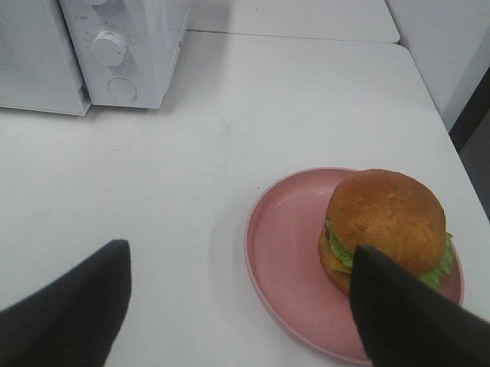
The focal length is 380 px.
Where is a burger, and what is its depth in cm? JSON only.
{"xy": [386, 225], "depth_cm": 31.1}
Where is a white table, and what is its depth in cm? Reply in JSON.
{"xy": [253, 114], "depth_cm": 54.4}
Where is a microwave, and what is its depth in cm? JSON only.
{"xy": [126, 37], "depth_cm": 43.7}
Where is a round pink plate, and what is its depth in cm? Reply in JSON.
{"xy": [283, 260], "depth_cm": 38.6}
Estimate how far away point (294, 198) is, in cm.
43.8
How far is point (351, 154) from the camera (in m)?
0.499
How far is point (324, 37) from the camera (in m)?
0.692
